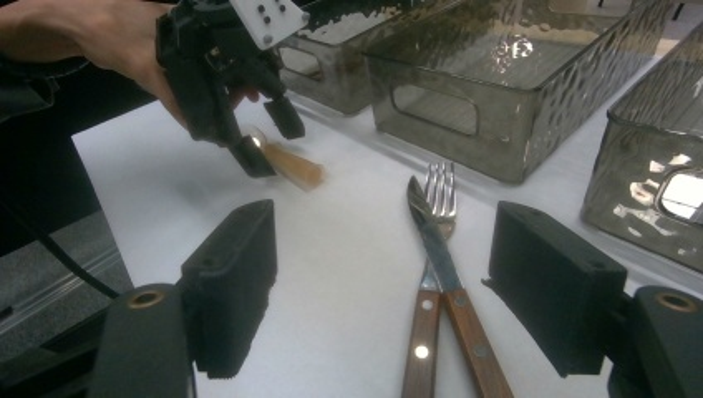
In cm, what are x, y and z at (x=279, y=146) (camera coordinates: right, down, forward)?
(-7.1, -5.2, 35.7)

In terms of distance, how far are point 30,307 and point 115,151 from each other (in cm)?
108.9

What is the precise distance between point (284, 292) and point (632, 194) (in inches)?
8.15

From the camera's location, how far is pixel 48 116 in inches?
41.80

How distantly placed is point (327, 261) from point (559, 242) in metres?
0.179

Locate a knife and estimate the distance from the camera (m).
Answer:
(431, 231), 0.236 m

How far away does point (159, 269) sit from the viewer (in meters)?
0.266

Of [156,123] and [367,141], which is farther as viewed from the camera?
[156,123]

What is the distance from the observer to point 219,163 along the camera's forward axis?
0.360 meters

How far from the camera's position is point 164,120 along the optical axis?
455mm

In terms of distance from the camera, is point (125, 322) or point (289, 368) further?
point (289, 368)

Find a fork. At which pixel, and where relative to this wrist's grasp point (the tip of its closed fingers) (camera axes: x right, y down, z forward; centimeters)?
(440,188), offset (5.9, -1.5, 16.3)

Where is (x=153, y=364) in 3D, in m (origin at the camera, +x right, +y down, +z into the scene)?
(-0.028, 0.023, 0.050)

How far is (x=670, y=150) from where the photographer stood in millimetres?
166

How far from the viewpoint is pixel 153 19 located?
10.19 inches

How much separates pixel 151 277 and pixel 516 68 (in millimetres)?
400

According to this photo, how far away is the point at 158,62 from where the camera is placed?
24.5cm

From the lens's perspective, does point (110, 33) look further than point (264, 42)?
Yes

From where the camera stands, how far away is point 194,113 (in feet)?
0.847
